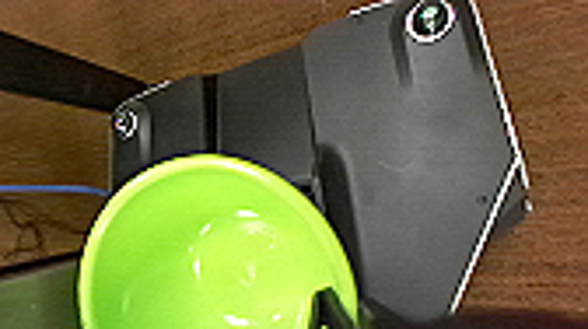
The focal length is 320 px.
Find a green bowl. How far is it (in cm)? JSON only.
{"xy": [211, 250], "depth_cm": 16.5}
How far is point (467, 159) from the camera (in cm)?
36.4
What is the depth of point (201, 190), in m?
0.151
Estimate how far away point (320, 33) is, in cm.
46.6
